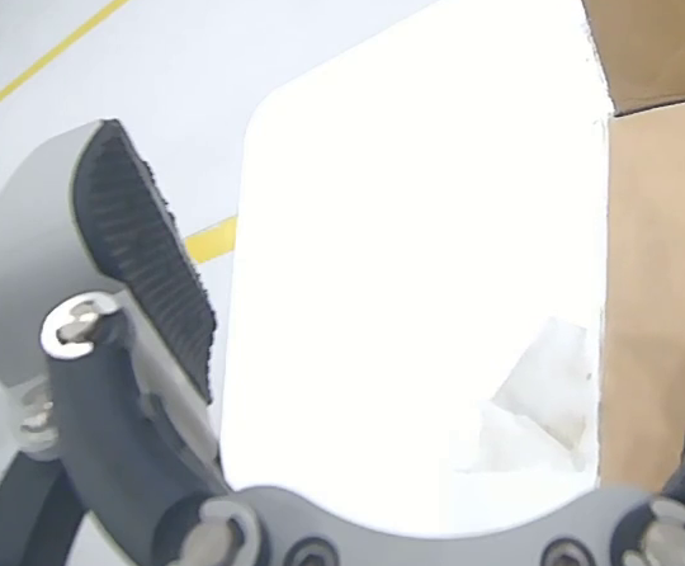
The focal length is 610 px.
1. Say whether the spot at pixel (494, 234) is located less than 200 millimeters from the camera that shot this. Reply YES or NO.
NO
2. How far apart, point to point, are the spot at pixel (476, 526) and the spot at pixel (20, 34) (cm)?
371.0 centimeters
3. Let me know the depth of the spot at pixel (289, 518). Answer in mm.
72 millimeters
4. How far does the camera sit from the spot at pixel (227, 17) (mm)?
1990 millimeters
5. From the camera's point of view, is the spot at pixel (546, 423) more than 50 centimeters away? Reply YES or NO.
NO
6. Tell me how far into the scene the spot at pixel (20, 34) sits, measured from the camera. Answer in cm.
329.5 centimeters
